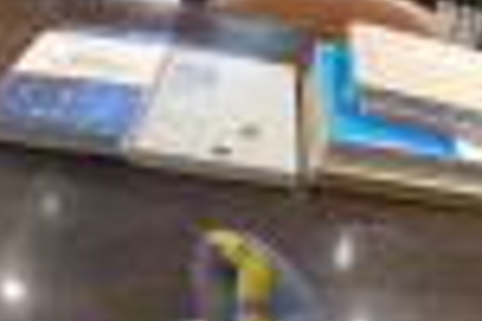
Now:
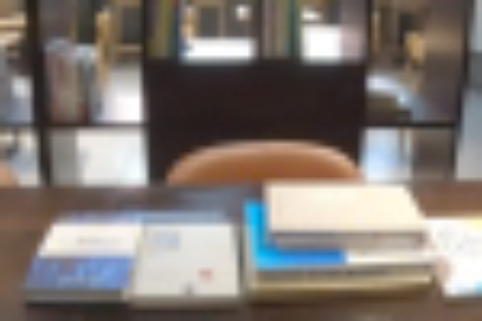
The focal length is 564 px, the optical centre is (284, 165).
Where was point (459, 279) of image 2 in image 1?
out of view
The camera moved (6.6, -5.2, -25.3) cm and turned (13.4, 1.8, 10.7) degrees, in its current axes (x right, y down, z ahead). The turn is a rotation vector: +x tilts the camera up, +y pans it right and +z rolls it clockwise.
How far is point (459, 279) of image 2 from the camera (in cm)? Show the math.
Same point in image 1: out of view, so can't triangulate
Depth by eye ≈ 78.2 cm
